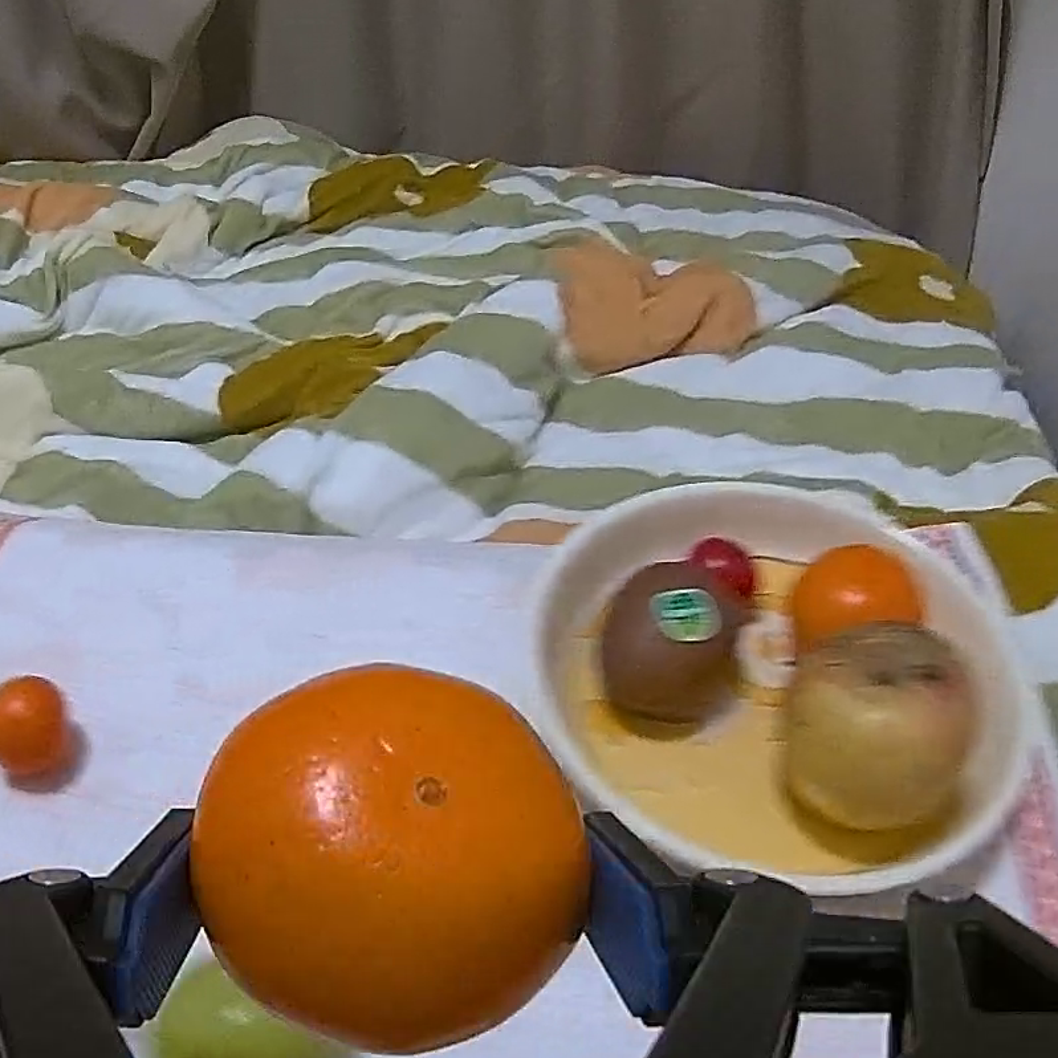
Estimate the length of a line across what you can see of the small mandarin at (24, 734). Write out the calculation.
Actual span ≈ 3.7 cm
Edge pixels: (17, 678), (31, 778)
Apparent span = √((31 − 17)² + (778 − 678)²) = 101 px
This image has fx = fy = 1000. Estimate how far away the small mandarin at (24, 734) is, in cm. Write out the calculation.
Distance = focal length × actual span / apparent span = 1000 × 3.7 / 101 = 36.6 cm
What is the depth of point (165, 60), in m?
1.202
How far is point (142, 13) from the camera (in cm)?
116.4
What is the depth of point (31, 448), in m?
0.837
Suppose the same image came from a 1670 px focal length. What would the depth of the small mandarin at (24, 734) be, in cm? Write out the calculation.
Distance = focal length × actual span / apparent span = 1670 × 3.7 / 101 = 61.2 cm
